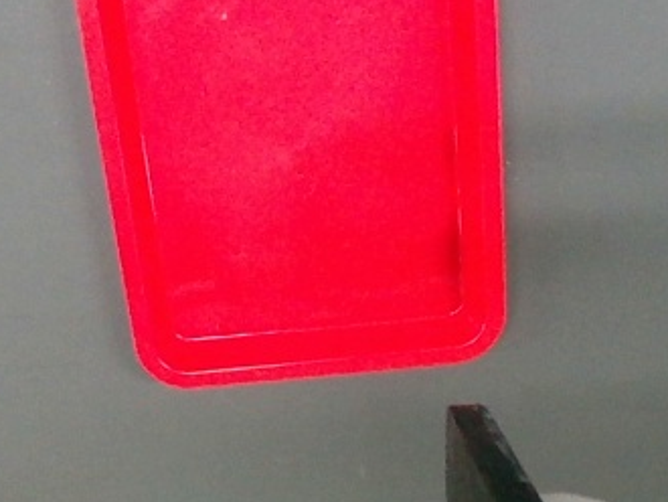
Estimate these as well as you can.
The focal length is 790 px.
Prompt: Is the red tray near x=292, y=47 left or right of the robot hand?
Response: right

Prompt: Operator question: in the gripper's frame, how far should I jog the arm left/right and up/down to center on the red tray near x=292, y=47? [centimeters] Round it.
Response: right 3 cm and up 11 cm

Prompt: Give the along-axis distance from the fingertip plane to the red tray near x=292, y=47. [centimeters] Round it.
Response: about 38 cm

